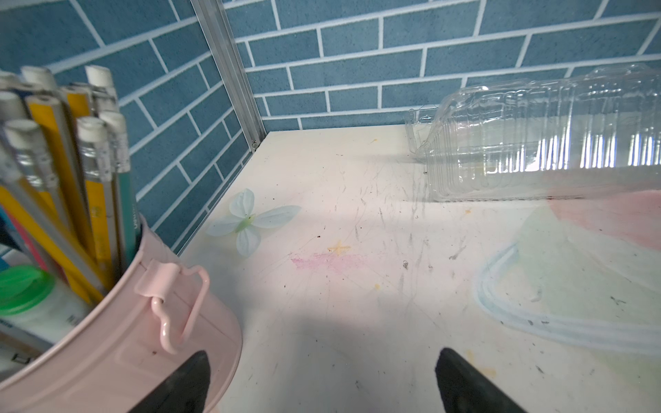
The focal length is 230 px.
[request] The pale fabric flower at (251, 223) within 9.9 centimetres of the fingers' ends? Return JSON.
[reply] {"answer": false}
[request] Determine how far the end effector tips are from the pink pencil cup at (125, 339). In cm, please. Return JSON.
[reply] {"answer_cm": 8.5}
